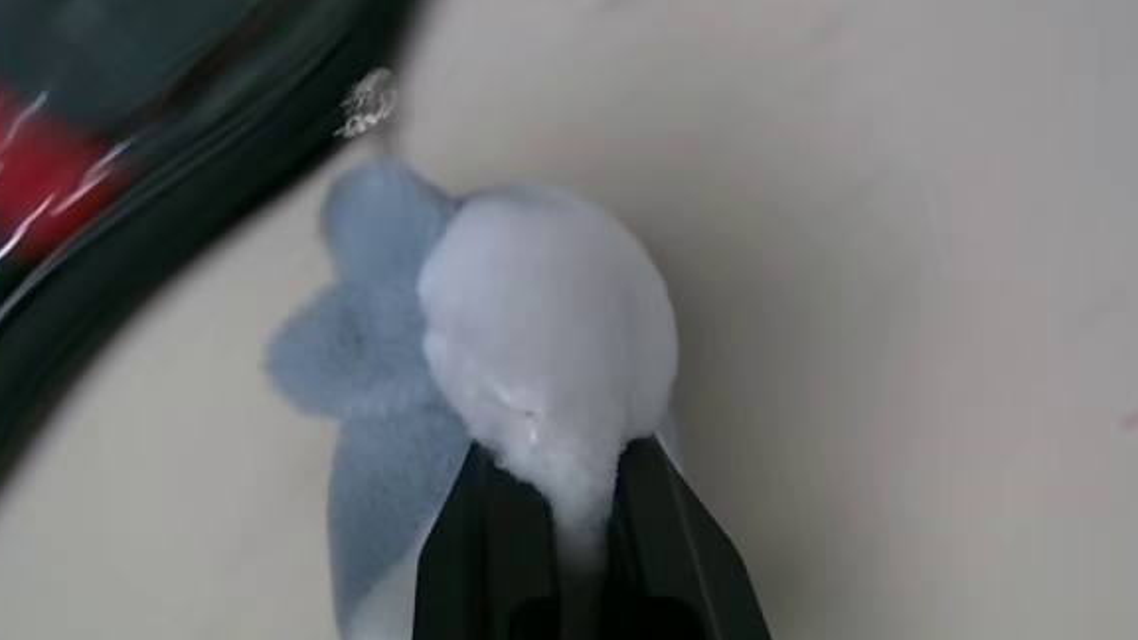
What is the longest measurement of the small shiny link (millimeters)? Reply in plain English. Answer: At full length, the small shiny link measures close to 19 mm.
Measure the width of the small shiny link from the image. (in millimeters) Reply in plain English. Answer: The true width of the small shiny link is 11 mm.
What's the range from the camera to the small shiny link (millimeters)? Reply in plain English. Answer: Relative to the camera, the small shiny link sits at a depth of 182 mm.
